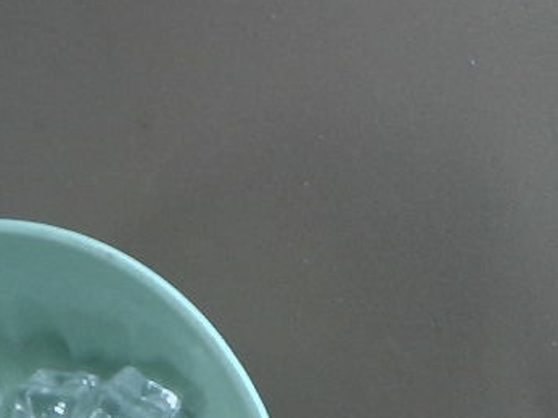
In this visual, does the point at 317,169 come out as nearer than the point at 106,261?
No

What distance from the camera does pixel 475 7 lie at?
0.233m

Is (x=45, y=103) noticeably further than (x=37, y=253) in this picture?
Yes

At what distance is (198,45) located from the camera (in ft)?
0.779

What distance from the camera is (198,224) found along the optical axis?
0.762 ft

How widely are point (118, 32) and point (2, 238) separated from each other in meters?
0.088

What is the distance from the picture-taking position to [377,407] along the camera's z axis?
0.738ft

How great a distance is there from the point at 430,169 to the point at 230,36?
7.6 centimetres

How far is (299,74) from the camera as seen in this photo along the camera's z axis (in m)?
0.235

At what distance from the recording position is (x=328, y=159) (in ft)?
0.761

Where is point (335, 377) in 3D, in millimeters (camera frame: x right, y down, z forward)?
(16, 49, 226)

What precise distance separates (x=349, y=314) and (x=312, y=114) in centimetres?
6.2

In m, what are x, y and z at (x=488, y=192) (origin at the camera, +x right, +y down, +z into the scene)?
(0.062, -0.005, 0.228)

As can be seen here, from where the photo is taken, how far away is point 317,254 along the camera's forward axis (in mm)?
229

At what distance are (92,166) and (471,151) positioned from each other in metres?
0.119

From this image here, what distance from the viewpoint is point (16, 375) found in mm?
203

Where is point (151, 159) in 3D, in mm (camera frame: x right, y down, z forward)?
(-41, -16, 235)

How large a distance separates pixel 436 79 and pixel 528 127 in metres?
0.031

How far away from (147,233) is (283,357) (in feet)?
0.185

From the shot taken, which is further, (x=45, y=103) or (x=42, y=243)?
(x=45, y=103)

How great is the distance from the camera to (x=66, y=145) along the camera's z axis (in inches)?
9.33
